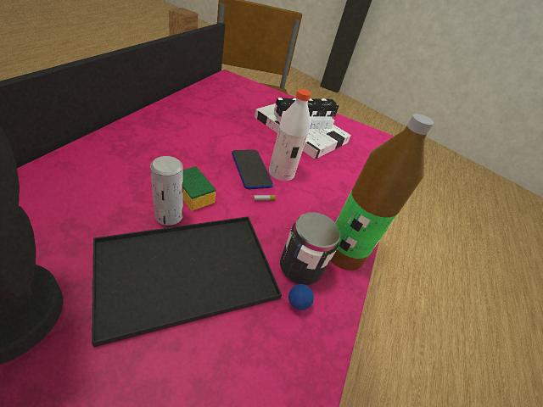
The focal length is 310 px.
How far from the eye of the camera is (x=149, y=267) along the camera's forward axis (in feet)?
1.713

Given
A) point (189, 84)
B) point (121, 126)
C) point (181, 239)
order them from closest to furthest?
point (181, 239) → point (121, 126) → point (189, 84)

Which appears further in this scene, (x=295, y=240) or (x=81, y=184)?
(x=81, y=184)

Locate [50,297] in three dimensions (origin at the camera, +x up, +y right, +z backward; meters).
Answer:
(-0.130, -0.307, -0.424)

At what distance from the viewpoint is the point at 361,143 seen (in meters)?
0.992

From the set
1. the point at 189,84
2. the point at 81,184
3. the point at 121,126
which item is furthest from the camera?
the point at 189,84

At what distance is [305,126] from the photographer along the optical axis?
0.674 metres

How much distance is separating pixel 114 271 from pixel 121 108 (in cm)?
52.5

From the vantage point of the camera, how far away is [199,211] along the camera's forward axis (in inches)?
25.24

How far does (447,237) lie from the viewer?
6.025 feet

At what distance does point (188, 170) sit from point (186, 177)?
24 mm

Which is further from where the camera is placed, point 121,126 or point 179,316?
point 121,126

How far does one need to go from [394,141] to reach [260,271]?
0.316 metres

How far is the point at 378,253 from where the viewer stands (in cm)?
162.9

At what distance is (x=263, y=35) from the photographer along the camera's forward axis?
5.251 feet

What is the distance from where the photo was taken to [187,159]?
756 mm

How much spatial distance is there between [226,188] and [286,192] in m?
0.145

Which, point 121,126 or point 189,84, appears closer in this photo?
point 121,126

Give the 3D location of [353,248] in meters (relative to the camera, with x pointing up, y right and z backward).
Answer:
(-0.084, 0.151, -0.563)

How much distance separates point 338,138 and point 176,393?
30.01 inches

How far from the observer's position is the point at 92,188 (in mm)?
627

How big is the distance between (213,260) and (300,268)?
160 millimetres

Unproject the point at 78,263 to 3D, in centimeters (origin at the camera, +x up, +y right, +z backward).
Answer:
(-9.9, -31.9, -50.5)
